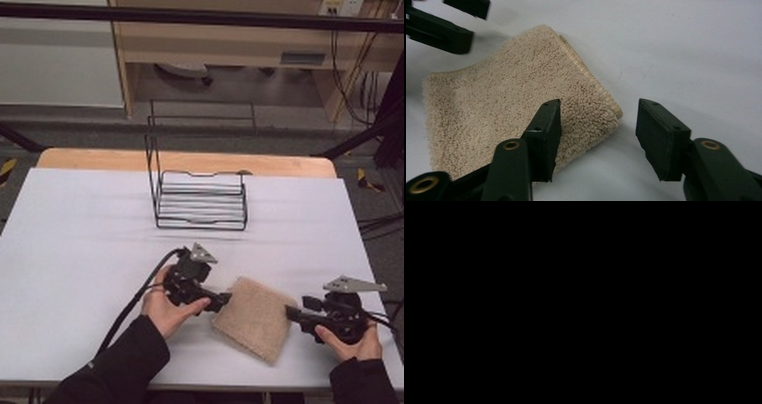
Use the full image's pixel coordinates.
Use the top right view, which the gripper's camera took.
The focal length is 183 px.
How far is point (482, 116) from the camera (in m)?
0.126
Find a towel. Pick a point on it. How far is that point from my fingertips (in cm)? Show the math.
Where the fingertips would meet: at (598, 111), depth: about 11.2 cm
Towel: at (510, 93), depth: about 13.3 cm
Ahead = object depth - fingertip depth = 13.3 - 11.2 = 2.1 cm
Right of the fingertips: about -6.2 cm
Down from the fingertips: about -1.2 cm
Total distance = sqrt(ahead^2 + right^2 + down^2) = sqrt(2.1^2 + (-6.2)^2 + (-1.2)^2) = 6.7 cm
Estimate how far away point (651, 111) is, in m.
0.082
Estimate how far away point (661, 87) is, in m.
0.138
